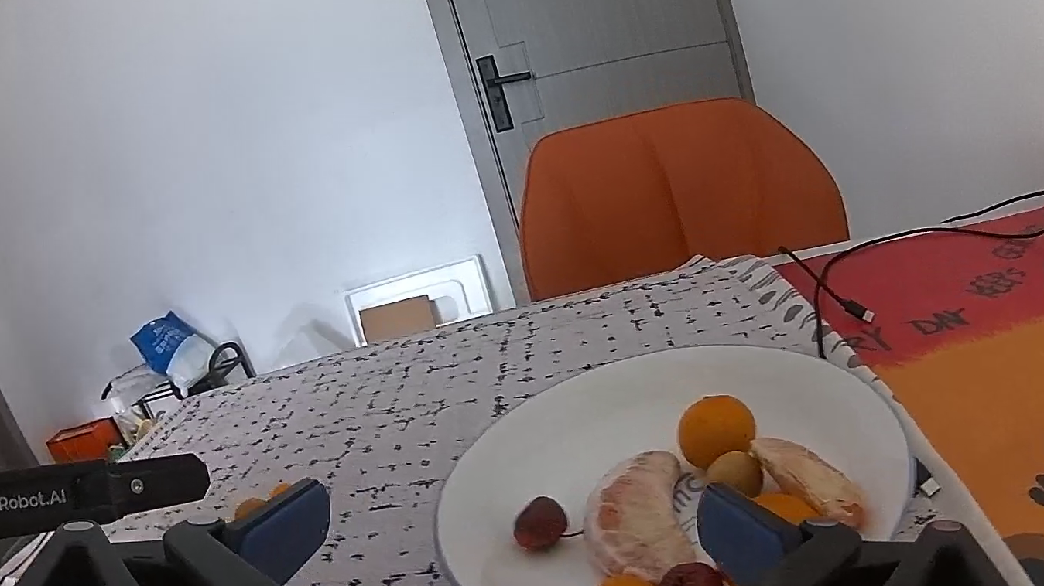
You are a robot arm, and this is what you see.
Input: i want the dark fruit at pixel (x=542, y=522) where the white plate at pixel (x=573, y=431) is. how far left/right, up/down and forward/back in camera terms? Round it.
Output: 2 cm right, 3 cm up, 6 cm forward
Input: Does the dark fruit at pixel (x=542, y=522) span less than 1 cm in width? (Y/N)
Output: N
